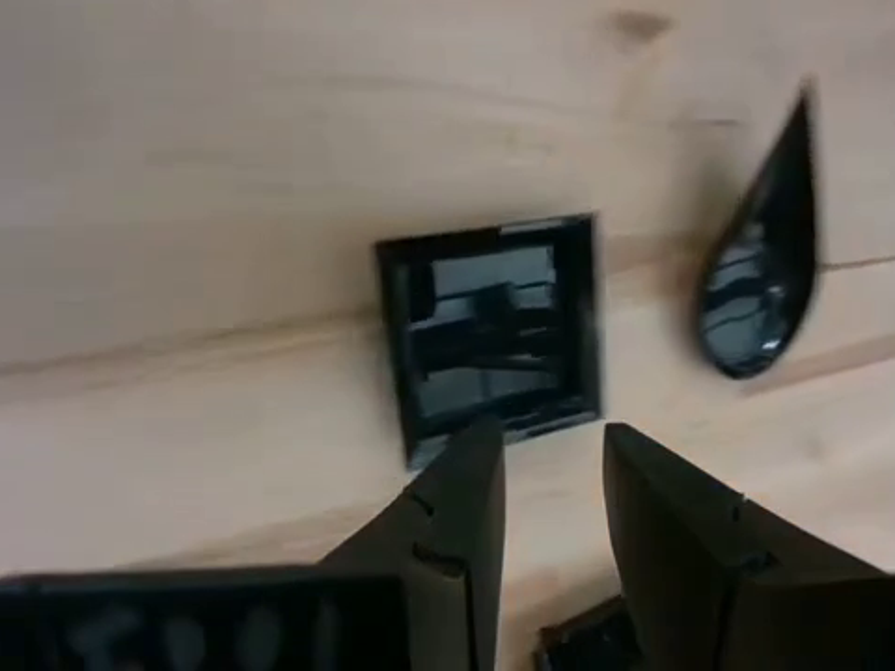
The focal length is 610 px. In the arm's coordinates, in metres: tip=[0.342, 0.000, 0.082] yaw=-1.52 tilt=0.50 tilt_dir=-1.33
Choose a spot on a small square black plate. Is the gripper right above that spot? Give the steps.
Small square black plate: at (487, 287)
Spot straight below the gripper: (438, 362)
Offset right in the picture ~ 0.014 m
Offset up in the picture ~ 0.019 m
Picture right, in the arm's axes = (cos(yaw), sin(yaw)) = (cos(-1.52), sin(-1.52)) = (0.051, -0.999)
Picture up, in the arm's axes = (-sin(yaw), cos(yaw)) = (0.999, 0.051)
Move = offset right * picture right + offset up * picture up = 0.014 * (0.051, -0.999) + 0.019 * (0.999, 0.051) = (0.020, -0.013) m
New position = tip + move = (0.342, 0.000) + (0.020, -0.013) = (0.362, -0.013) m
Length of the move = sqrt(0.020**2 + (-0.013)**2) = 0.024 m
Lined up (within 0.02 m)? 0.024 >= 0.02, so no
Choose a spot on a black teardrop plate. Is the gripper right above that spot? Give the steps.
Black teardrop plate: at (759, 269)
Spot straight below the gripper: (438, 362)
Offset right in the picture ~ 0.110 m
Offset up in the picture ~ 0.019 m
Picture right, in the arm's axes = (cos(yaw), sin(yaw)) = (cos(-1.52), sin(-1.52)) = (0.051, -0.999)
Picture up, in the arm's axes = (-sin(yaw), cos(yaw)) = (0.999, 0.051)
Move = offset right * picture right + offset up * picture up = 0.110 * (0.051, -0.999) + 0.019 * (0.999, 0.051) = (0.025, -0.109) m
New position = tip + move = (0.342, 0.000) + (0.025, -0.109) = (0.367, -0.109) m
Length of the move = sqrt(0.025**2 + (-0.109)**2) = 0.112 m
Lined up (within 0.02 m)? 0.112 >= 0.02, so no
